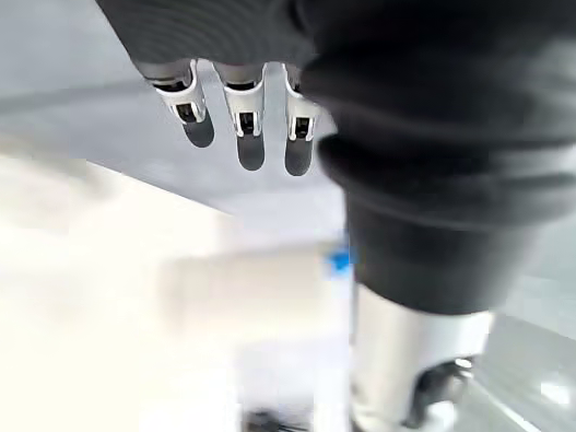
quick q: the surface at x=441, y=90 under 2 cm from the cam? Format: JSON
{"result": false}
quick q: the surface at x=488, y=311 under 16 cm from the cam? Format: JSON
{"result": true}
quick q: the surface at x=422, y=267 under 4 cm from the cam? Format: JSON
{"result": false}
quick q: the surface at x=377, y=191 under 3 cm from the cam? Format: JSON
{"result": false}
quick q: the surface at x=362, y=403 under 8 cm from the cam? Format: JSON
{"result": false}
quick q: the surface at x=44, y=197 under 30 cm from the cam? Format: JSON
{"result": true}
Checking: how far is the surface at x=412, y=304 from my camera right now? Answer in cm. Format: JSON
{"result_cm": 8.3}
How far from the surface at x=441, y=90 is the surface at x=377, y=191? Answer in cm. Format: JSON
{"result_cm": 2.4}
